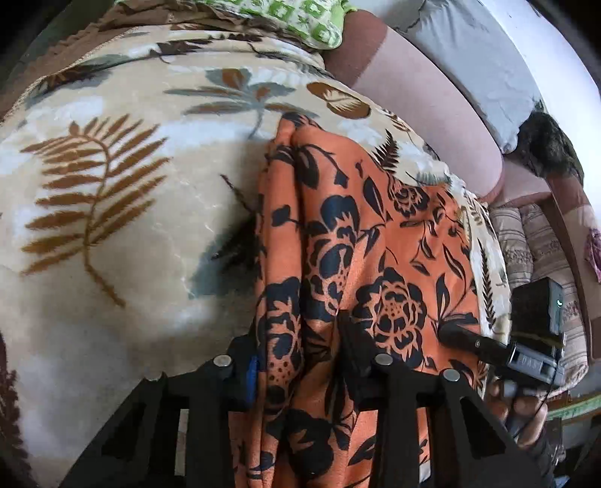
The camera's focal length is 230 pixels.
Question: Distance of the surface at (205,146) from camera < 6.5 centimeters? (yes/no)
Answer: No

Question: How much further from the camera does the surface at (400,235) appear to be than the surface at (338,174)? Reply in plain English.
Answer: About 6.1 centimeters.

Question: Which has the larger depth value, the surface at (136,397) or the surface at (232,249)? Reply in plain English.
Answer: Farther: the surface at (232,249)

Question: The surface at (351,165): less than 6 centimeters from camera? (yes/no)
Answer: No

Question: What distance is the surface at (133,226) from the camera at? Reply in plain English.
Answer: I'd estimate 10.6 centimeters.

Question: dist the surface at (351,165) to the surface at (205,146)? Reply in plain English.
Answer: My estimate is 11.2 centimeters.

